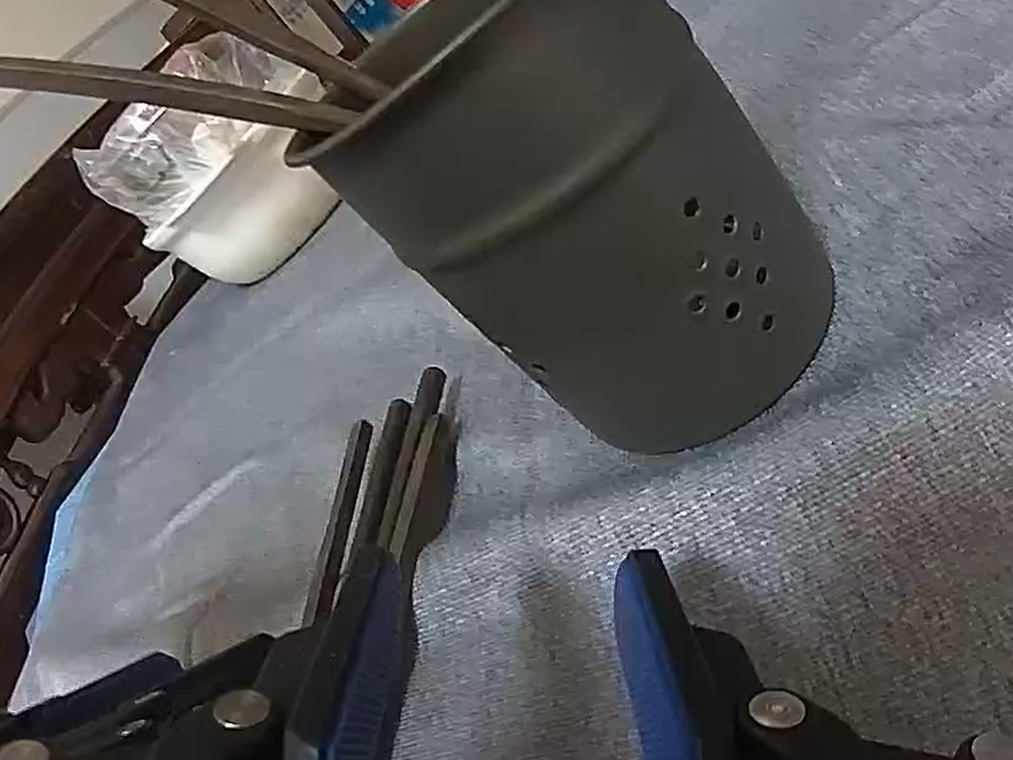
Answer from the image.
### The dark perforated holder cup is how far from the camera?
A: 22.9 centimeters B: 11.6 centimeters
B

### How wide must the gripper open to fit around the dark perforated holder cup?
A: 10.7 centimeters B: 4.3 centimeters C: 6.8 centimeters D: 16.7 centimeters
C

